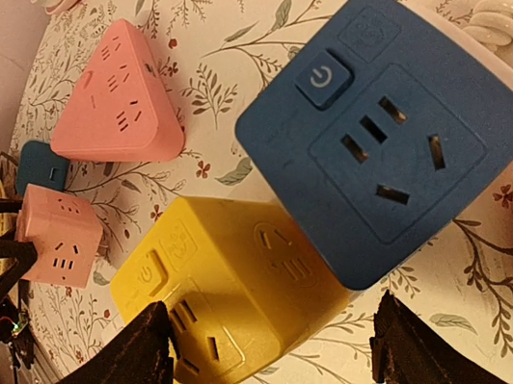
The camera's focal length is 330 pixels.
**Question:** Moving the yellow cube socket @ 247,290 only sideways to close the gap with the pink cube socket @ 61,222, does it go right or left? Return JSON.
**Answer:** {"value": "left"}

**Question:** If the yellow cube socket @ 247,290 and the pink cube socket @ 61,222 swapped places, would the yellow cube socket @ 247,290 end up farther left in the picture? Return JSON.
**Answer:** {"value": "yes"}

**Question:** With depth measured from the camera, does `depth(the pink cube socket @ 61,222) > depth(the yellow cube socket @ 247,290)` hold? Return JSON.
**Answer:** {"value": "yes"}

